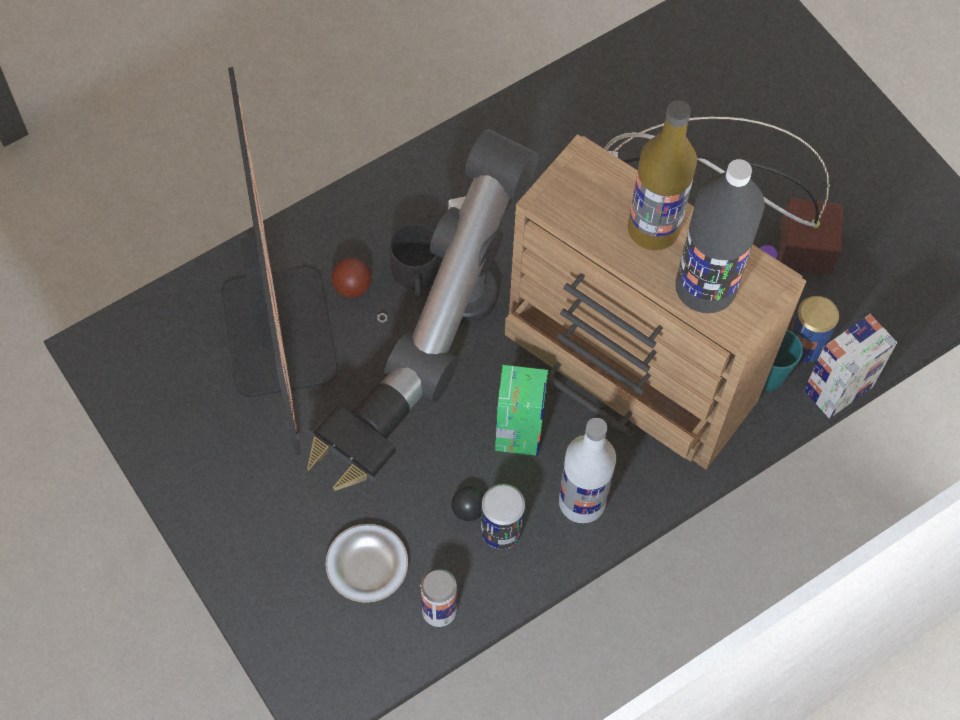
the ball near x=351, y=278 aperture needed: 0.06 m
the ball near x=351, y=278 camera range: 2.79 m
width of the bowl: 0.13 m
